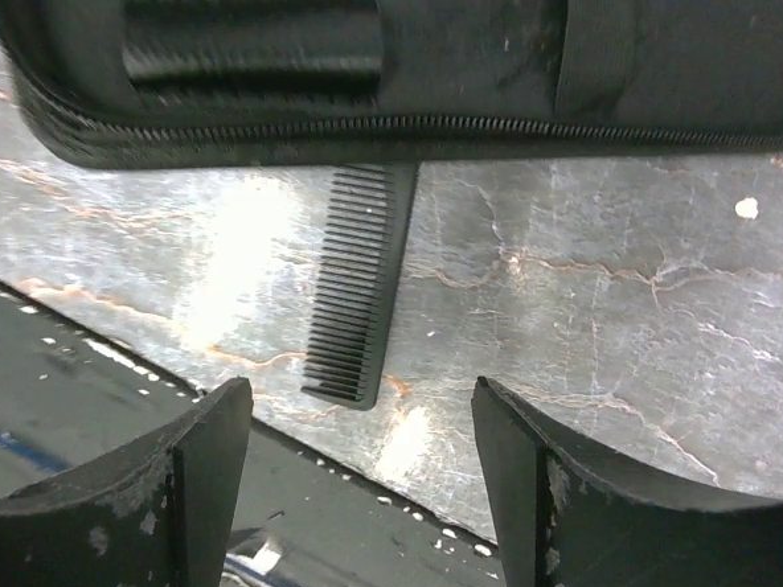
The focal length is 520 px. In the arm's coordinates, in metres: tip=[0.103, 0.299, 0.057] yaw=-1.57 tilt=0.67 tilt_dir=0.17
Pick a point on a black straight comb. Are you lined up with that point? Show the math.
Black straight comb: at (369, 208)
Spot straight below the gripper: (379, 352)
Gap right in the image: about -0.003 m
Gap up in the image: about 0.052 m
Image right, in the arm's axes = (cos(yaw), sin(yaw)) = (cos(-1.57), sin(-1.57)) = (0.001, -1.000)
Image up, in the arm's axes = (-sin(yaw), cos(yaw)) = (1.000, 0.001)
Move = gap right * image right + gap up * image up = -0.003 * (0.001, -1.000) + 0.052 * (1.000, 0.001) = (0.052, 0.003) m
New position = tip + move = (0.103, 0.299) + (0.052, 0.003) = (0.155, 0.302) m
Distance to move = sqrt(0.052^2 + 0.003^2) = 0.052 m
Lined up (within 0.02 m)? 0.052 >= 0.02, so no
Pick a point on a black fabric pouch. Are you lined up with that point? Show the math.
Black fabric pouch: at (713, 85)
Spot straight below the gripper: (379, 352)
Gap right in the image: about 0.095 m
Gap up in the image: about 0.084 m
Image right, in the arm's axes = (cos(yaw), sin(yaw)) = (cos(-1.57), sin(-1.57)) = (0.001, -1.000)
Image up, in the arm's axes = (-sin(yaw), cos(yaw)) = (1.000, 0.001)
Move = gap right * image right + gap up * image up = 0.095 * (0.001, -1.000) + 0.084 * (1.000, 0.001) = (0.084, -0.095) m
New position = tip + move = (0.103, 0.299) + (0.084, -0.095) = (0.187, 0.204) m
Distance to move = sqrt(0.084^2 + (-0.095)^2) = 0.127 m
Lined up (within 0.02 m)? 0.127 >= 0.02, so no
